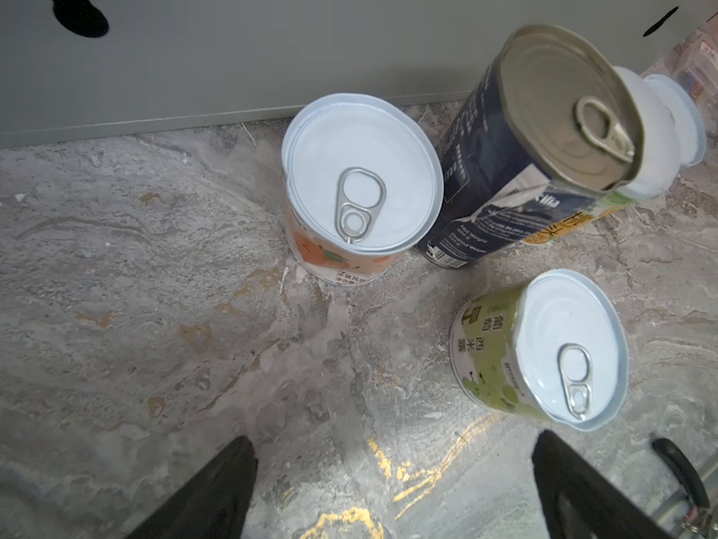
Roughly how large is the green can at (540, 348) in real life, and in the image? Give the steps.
Physical span ≈ 7.3 cm
Opposite edges: (525, 415), (560, 269)
Apparent span = √((560 − 525)² + (415 − 269)²) = 150 px
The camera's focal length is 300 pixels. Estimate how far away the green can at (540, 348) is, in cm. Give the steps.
Distance from the camera = focal length × physical span ÷ apparent span = 300 × 7.3 ÷ 150 = 14.6 cm
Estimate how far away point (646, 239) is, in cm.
28.9
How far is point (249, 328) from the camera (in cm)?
16.4
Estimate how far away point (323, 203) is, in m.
0.129
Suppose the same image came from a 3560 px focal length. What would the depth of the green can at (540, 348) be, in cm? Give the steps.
Distance from the camera = focal length × physical span ÷ apparent span = 3560 × 7.3 ÷ 150 = 173.3 cm
